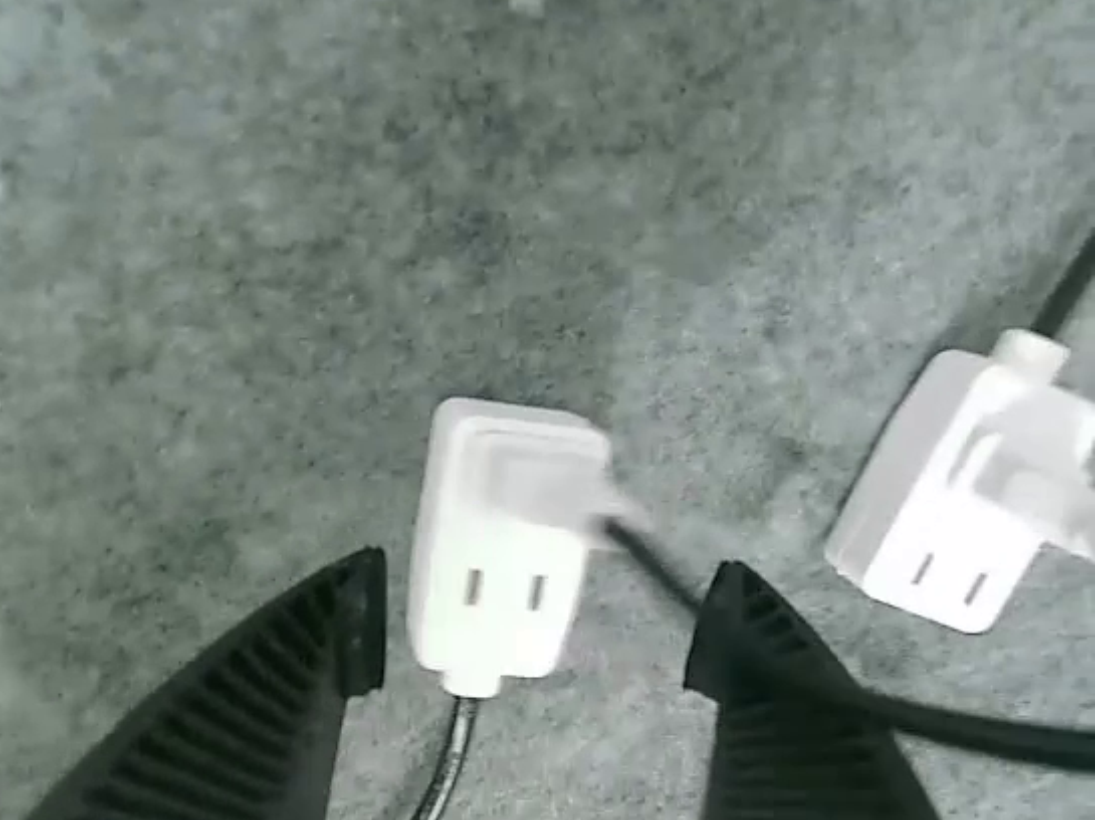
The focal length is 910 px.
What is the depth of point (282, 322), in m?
0.17
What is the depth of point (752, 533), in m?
0.19
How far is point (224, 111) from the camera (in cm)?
16.1
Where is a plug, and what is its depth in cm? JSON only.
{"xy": [517, 491], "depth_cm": 16.2}
